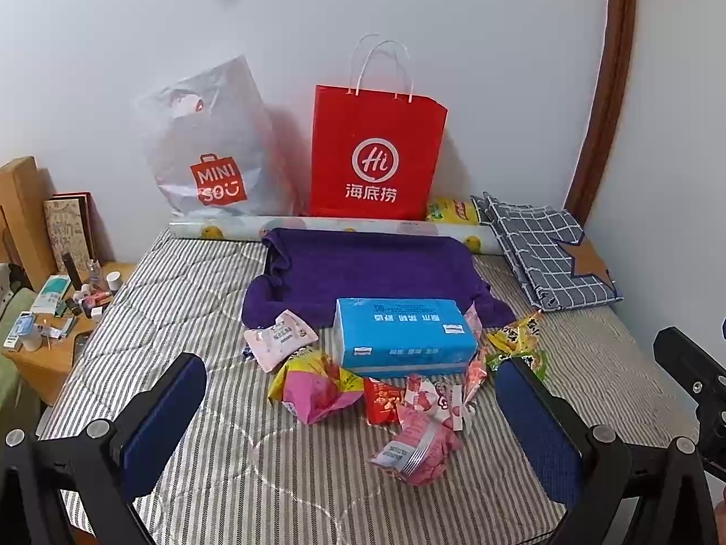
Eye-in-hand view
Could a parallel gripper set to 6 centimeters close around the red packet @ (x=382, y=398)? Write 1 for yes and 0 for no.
1
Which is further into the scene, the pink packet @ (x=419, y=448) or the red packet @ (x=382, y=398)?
The red packet
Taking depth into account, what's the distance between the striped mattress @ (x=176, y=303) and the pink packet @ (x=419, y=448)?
38 centimeters
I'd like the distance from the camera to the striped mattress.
45 centimeters
